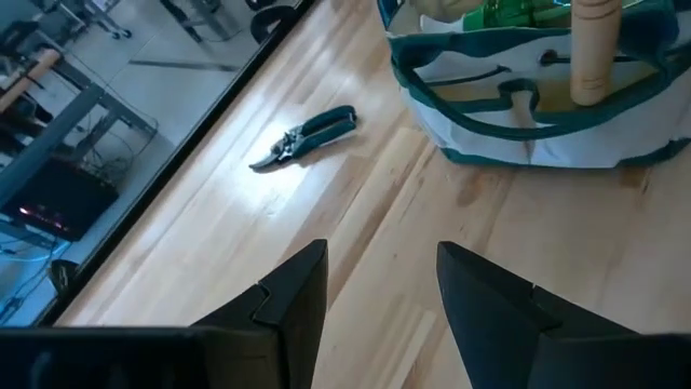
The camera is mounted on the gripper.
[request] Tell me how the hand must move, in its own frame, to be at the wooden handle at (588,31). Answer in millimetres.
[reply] In the gripper's frame, the offset from the fingertips to the wooden handle at (588,31) is 94 millimetres right, 71 millimetres up and 69 millimetres forward.
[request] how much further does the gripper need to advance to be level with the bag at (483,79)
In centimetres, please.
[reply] Approximately 14.0 centimetres.
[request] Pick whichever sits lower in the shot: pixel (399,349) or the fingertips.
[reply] In the shot, pixel (399,349) appears lower than the fingertips.
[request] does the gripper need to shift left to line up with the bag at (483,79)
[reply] no
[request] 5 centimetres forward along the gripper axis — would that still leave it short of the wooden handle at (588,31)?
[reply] yes
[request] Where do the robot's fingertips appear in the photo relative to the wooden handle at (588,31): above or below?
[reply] The robot's fingertips appear below the wooden handle at (588,31) in the photo.
